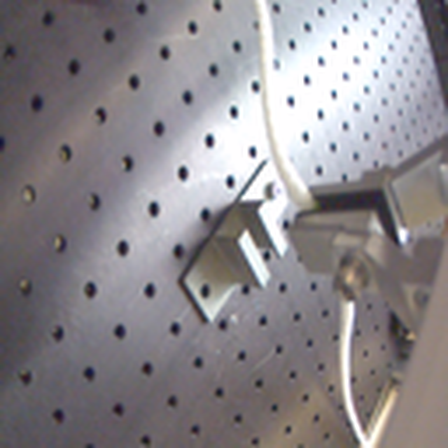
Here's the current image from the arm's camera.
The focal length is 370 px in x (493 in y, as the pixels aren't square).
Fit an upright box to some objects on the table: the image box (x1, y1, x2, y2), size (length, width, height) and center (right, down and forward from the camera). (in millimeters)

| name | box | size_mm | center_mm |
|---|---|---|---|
| metal bracket | [182, 164, 287, 322] | [87, 32, 29] | [16, 7, 226] |

